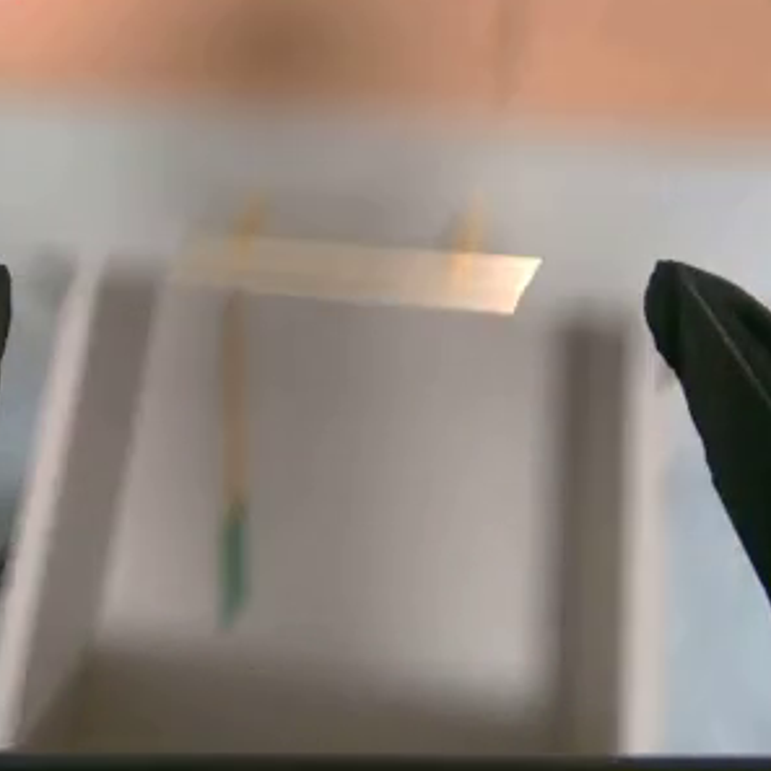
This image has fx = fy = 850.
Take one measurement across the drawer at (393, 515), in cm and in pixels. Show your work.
Real size ~ 34.8 cm
Edges: (20, 508), (661, 520)
Size in pixels = sqrt((661 - 20)**2 + (520 - 508)**2) = 641 px
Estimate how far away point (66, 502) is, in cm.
51.8
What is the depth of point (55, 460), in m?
0.495
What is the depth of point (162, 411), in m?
0.632
